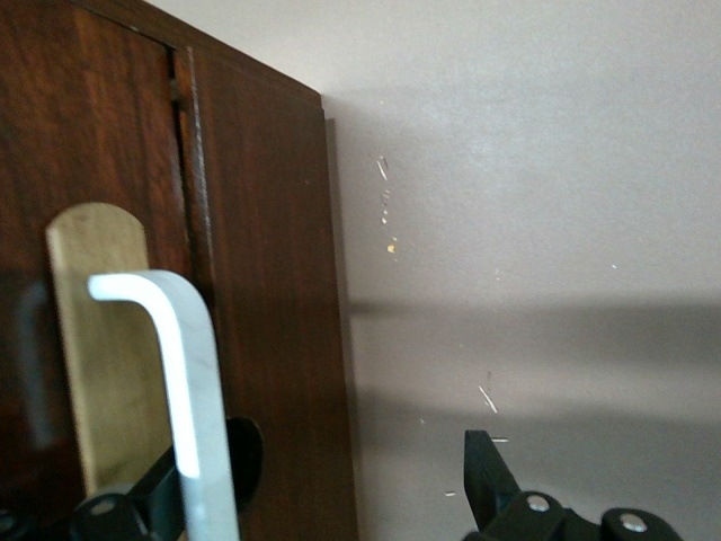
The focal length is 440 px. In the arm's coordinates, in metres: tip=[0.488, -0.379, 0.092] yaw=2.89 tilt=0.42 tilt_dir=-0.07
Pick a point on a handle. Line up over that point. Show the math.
Handle: at (174, 303)
Spot straight below the gripper: (416, 354)
Gap right in the image ~ -0.021 m
Gap up in the image ~ 0.062 m
Image right, in the arm's axes = (cos(yaw), sin(yaw)) = (cos(2.89), sin(2.89)) = (-0.969, 0.249)
Image up, in the arm's axes = (-sin(yaw), cos(yaw)) = (-0.249, -0.969)
Move = gap right * image right + gap up * image up = -0.021 * (-0.969, 0.249) + 0.062 * (-0.249, -0.969) = (0.005, -0.065) m
Target = tip + move = (0.488, -0.379) + (0.005, -0.065) = (0.493, -0.444) m
Length of the move = sqrt(0.005**2 + (-0.065)**2) = 0.065 m
Already lined up (within 0.02 m)? 0.065 >= 0.02, so no
